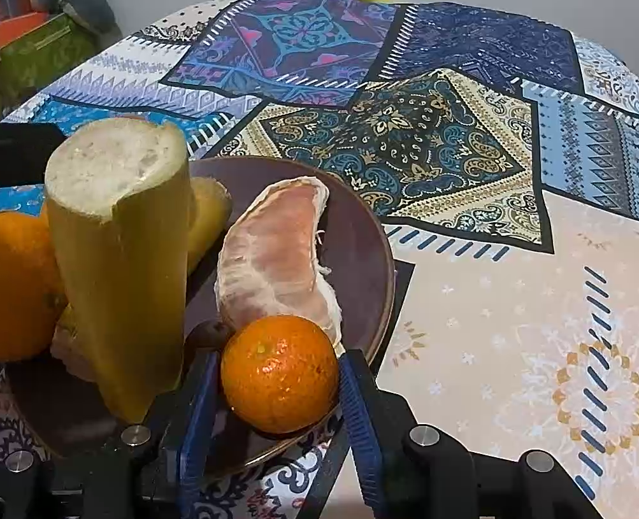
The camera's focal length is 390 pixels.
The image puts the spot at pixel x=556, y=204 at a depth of 22cm.
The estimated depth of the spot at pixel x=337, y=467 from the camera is 13cm.
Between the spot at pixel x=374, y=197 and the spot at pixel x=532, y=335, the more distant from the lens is the spot at pixel x=374, y=197.
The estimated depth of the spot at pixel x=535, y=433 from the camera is 13cm.
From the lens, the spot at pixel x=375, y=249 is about 17cm away.
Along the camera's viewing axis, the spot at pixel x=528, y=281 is 17cm out.
